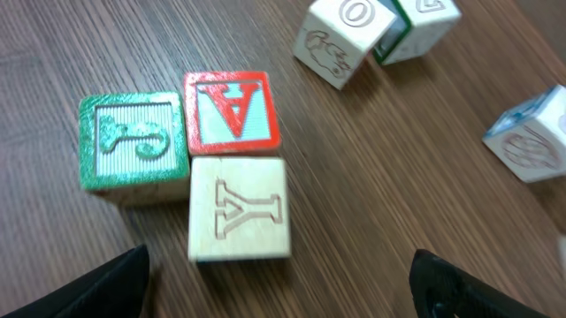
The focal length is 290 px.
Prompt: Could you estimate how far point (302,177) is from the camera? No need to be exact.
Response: 13 centimeters

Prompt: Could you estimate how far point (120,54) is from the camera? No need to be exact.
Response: 13 centimeters

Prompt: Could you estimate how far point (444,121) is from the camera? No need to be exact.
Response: 15 centimeters

